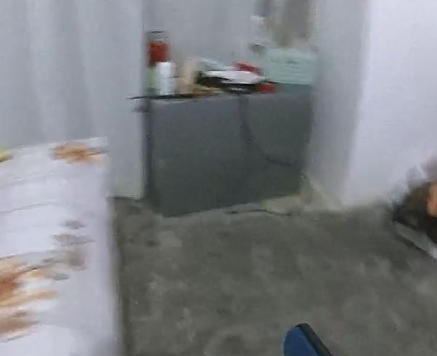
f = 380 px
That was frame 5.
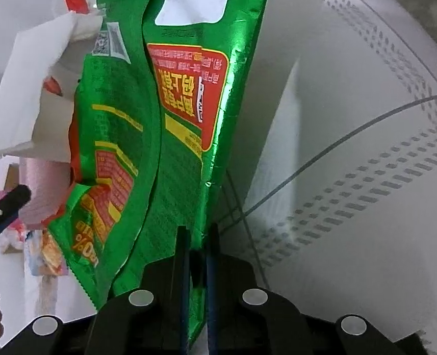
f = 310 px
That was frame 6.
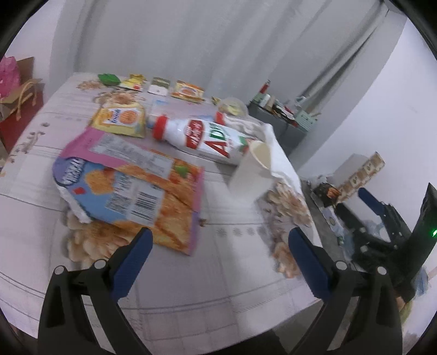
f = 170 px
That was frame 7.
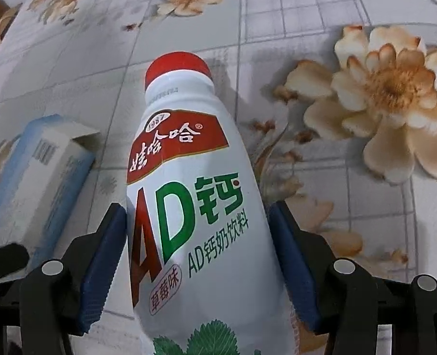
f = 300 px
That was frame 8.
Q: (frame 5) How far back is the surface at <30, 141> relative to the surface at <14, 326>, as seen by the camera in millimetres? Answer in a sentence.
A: From the camera, the surface at <30, 141> is more distant than the surface at <14, 326> by 866 millimetres.
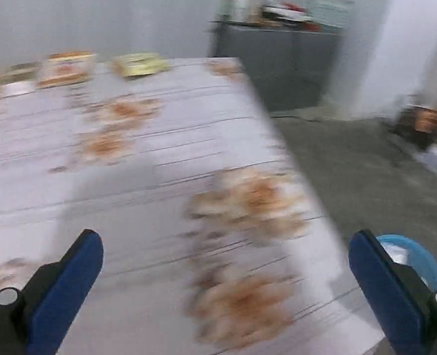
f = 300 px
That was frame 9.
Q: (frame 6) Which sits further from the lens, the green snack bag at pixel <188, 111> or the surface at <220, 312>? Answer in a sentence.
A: Seen from the camera, of the surface at <220, 312> and the green snack bag at pixel <188, 111> the further one is the green snack bag at pixel <188, 111>.
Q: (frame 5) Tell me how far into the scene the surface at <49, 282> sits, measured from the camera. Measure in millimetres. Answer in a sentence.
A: From where the picture was taken, the surface at <49, 282> is about 285 millimetres away.
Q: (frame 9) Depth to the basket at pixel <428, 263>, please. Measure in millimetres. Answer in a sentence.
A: Looking through the camera, the basket at pixel <428, 263> is about 604 millimetres away.
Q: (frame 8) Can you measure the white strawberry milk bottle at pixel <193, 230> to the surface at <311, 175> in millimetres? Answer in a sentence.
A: The distance from the white strawberry milk bottle at pixel <193, 230> to the surface at <311, 175> is 66 millimetres.
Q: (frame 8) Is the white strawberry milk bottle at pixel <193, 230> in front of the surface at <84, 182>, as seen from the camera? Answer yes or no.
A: Yes.
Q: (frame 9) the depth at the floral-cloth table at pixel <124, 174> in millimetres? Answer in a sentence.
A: The estimated depth of the floral-cloth table at pixel <124, 174> from the camera is 341 millimetres.
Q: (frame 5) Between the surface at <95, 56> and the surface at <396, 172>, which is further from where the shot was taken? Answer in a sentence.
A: Measured from the camera, the farther of the surface at <396, 172> and the surface at <95, 56> is the surface at <396, 172>.
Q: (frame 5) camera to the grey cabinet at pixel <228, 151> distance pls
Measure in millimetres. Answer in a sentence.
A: In camera coordinates, the grey cabinet at pixel <228, 151> has a depth of 1192 millimetres.
